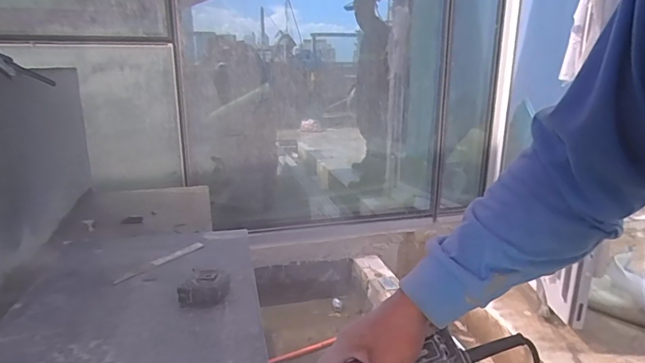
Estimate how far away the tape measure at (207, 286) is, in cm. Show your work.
Edges: (177, 288), (229, 288)
Physical size ≈ 9.8 cm
Apparent size = 229 - 177 = 52 px
Focal length ≈ 430 px
Depth = focal length · physical size / apparent size = 430 · 9.8 / 52 = 81.0 cm
